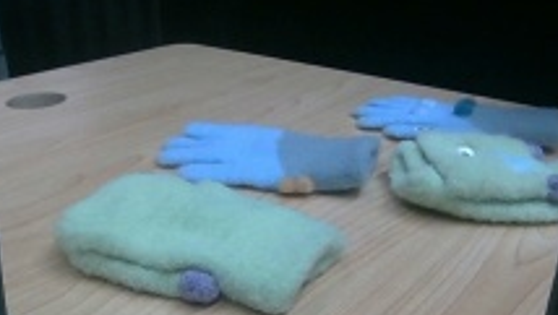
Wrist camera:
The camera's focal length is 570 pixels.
Along the camera's viewing axis, pixel x=389, y=105 is 433 millimeters out.
Along the camera's viewing axis, pixel x=110, y=113 is 429 millimeters out.
Along the camera's viewing axis, pixel x=332, y=97 is 478 millimeters out.
Along the camera's viewing axis, pixel x=361, y=27 is 821 millimeters out.
Along the camera's viewing axis, pixel x=63, y=300 is 210 millimeters out.
Along the camera's viewing axis, pixel x=212, y=131 is 363 millimeters out.
